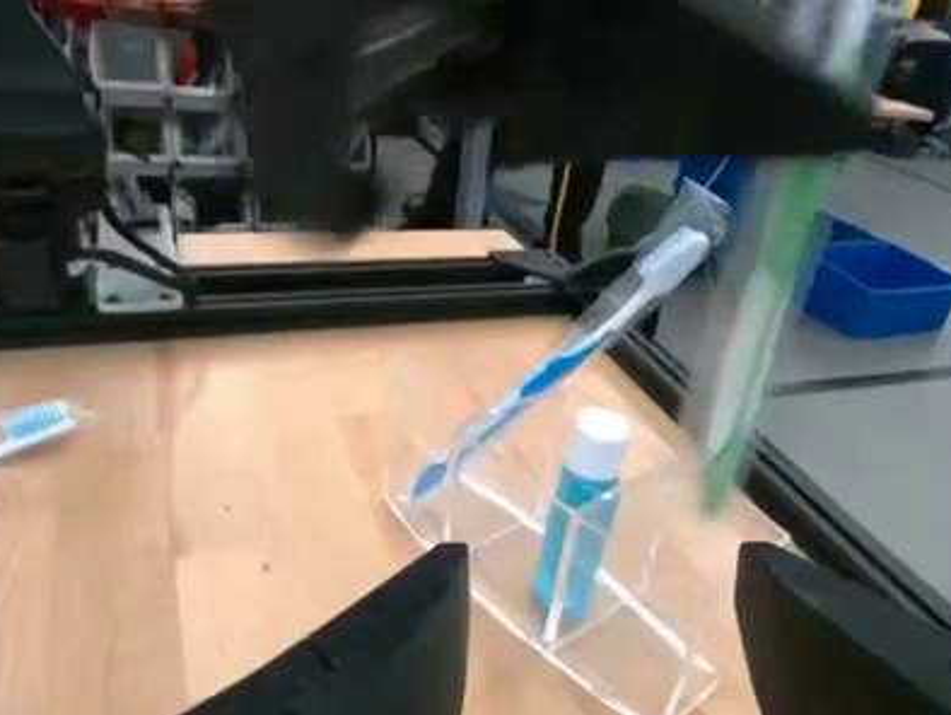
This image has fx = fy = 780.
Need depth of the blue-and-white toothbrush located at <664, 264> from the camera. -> Its depth is about 312 millimetres.
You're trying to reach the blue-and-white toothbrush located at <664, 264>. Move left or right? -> Right, as far as I can tell.
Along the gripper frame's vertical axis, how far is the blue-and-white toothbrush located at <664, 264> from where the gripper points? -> About 12 millimetres up.
